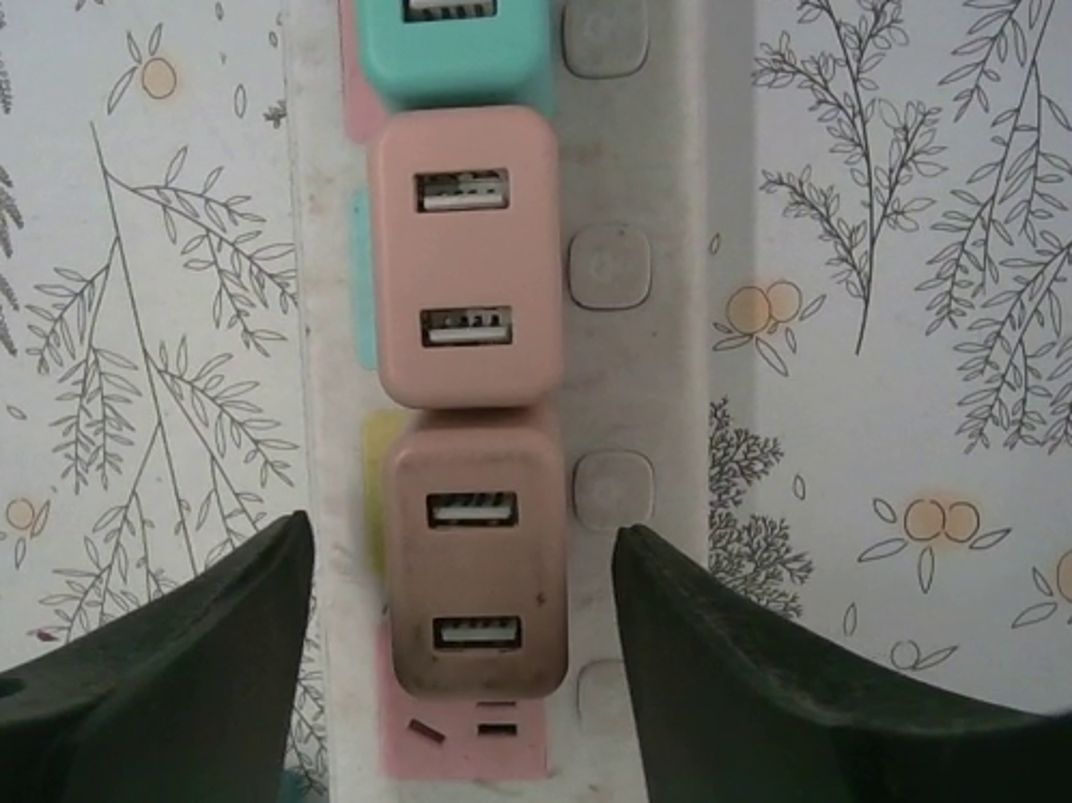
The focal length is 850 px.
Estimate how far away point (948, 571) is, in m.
0.189
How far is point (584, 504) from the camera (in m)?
0.162
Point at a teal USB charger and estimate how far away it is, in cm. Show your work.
Position in the image: (455, 26)
Opposite edges: (358, 17), (549, 17)
Span in pixels = 549 − 358 = 191 px
Physical span ≈ 2.5 cm
Distance from the camera = focal length × physical span ÷ span in pixels = 850 × 2.5 ÷ 191 = 11.1 cm
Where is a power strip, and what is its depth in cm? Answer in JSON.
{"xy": [627, 121], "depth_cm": 15.3}
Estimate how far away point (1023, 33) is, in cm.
17.4
